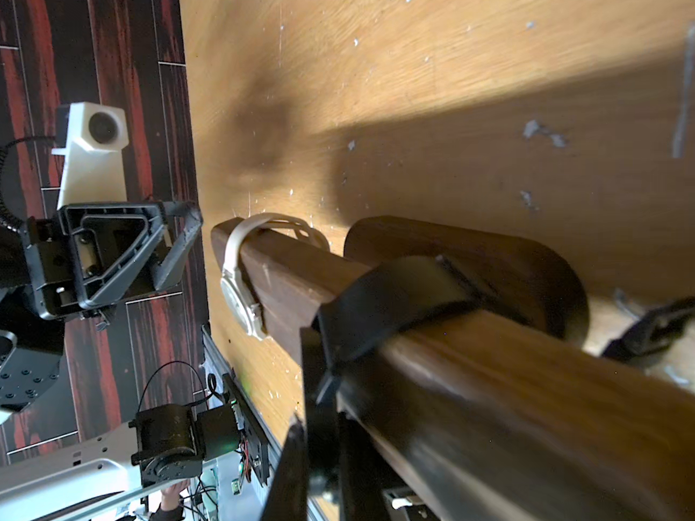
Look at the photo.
> distance from camera to point (190, 358)? Report lengths in millimeters. A rough figure will do. Digits only.
811
> Could you estimate how far point (521, 178) is from the camera? Report lengths in millimeters. A rough figure will do. Digits only.
142
> Find the distance between point (90, 69) and the camera. Report lengths in millimeters. A rough figure will do. Digits only.
608
> Is point (305, 210) or point (262, 318) the nearer one?
point (262, 318)
